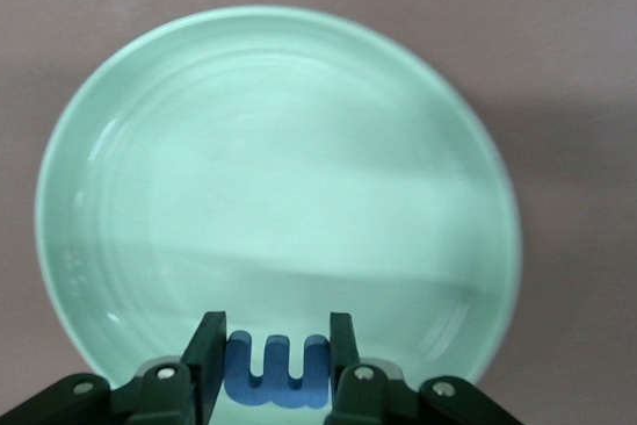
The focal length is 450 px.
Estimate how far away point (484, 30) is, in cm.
17.6
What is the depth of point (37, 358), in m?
0.247
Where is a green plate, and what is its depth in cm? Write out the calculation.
Pixel: (277, 179)
Endpoints: (60, 320), (484, 130)
Size in pixels = √((484 - 60)² + (320 - 130)²) = 465 px
Physical size ≈ 19.6 cm
Distance = focal length · physical size / size in pixels = 450 · 19.6 / 465 = 19.0 cm
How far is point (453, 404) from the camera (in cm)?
10.3
